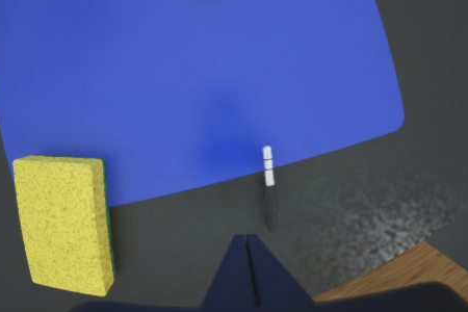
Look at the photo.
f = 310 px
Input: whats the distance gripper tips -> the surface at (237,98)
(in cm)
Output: 11.4 cm
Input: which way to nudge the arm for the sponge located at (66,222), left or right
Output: left
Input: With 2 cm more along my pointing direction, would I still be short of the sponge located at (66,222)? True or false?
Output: true
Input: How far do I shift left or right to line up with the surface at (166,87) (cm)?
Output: left 5.3 cm
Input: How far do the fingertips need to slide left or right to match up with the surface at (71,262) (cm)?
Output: left 12.9 cm
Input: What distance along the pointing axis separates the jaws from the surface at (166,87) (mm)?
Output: 89 mm
